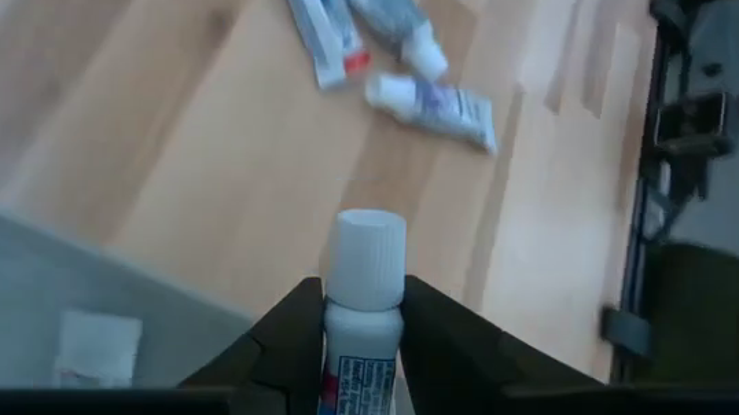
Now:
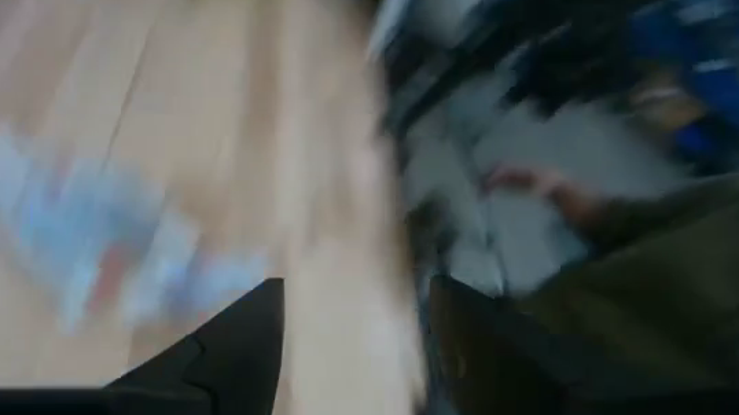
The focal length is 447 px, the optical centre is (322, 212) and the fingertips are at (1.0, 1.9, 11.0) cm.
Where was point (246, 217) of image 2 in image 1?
[488, 63]
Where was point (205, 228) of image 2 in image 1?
[448, 62]
